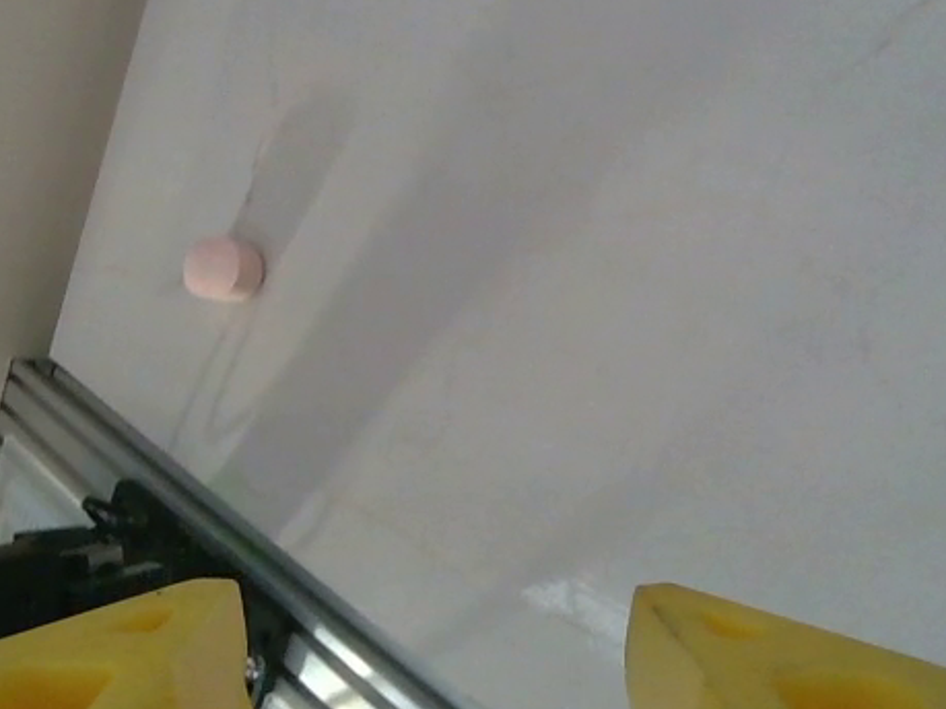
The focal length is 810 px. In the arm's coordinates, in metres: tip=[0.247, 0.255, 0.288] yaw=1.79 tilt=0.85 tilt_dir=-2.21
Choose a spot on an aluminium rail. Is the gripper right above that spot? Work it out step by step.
Aluminium rail: at (388, 658)
Spot straight below the gripper: (858, 495)
Gap right in the image ≈ -0.239 m
Gap up in the image ≈ -0.098 m
Image right, in the arm's axes = (cos(yaw), sin(yaw)) = (cos(1.79), sin(1.79)) = (-0.217, 0.976)
Image up, in the arm's axes = (-sin(yaw), cos(yaw)) = (-0.976, -0.217)
Move = gap right × image right + gap up × image up = -0.239 × (-0.217, 0.976) + (-0.098) × (-0.976, -0.217) = (0.148, -0.212) m
Goal = tip + move = (0.247, 0.255) + (0.148, -0.212) = (0.395, 0.043) m
Length of the move = √(0.148² + (-0.212)²) = 0.259 m
Lined up (within 0.02 m)? 0.259 ≥ 0.02, so no
